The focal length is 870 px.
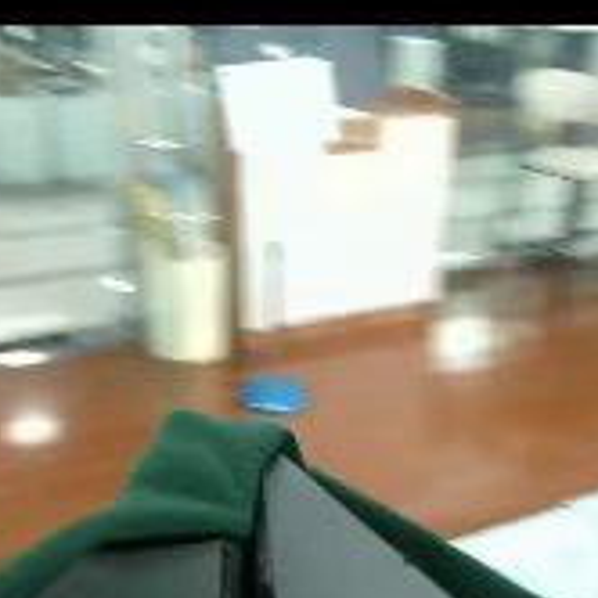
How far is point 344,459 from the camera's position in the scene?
129.2 centimetres

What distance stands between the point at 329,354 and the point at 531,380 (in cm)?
36.6

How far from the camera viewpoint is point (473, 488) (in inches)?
48.90

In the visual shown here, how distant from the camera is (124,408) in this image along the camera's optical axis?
1.39 meters

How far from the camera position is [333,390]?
1490mm

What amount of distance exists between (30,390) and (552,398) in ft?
2.93

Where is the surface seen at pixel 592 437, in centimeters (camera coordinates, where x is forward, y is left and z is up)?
(139.4, -46.8, -22.2)

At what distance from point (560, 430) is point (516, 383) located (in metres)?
0.16

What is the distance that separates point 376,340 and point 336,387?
0.700 feet

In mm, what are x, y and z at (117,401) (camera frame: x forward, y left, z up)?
(1409, 299, -169)

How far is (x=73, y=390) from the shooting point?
1.43 meters

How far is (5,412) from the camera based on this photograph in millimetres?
1358

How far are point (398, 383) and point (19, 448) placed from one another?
64.8cm

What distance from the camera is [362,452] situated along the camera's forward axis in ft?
4.31

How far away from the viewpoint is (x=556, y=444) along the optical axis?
1365 millimetres

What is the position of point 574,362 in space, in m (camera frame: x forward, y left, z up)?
(1.645, -0.517, -0.119)

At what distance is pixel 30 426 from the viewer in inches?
52.13

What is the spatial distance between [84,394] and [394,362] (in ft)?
1.85
